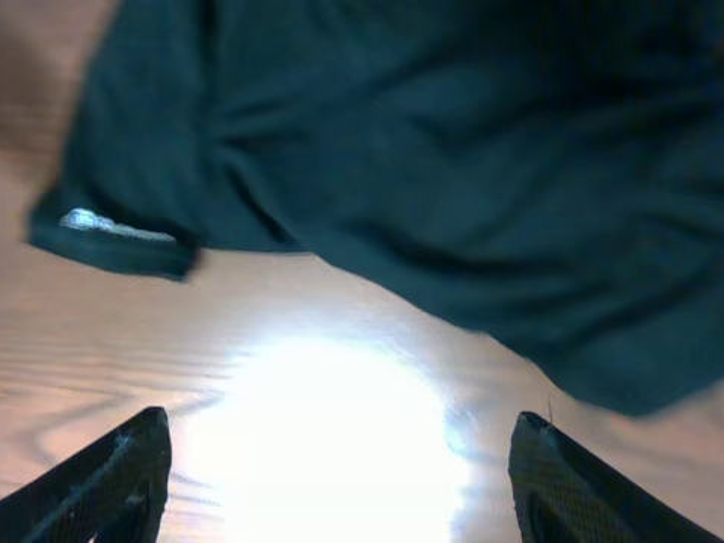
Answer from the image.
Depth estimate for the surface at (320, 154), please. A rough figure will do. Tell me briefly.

Close to 0.34 m.

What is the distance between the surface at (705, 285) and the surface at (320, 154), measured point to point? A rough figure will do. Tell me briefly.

Roughly 0.26 m.

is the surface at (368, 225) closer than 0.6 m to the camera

yes

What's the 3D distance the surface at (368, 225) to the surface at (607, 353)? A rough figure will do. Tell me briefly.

My estimate is 0.18 m.

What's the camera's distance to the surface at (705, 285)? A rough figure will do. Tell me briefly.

Approximately 0.31 m.

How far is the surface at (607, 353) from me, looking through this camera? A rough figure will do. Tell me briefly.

0.32 m from the camera.

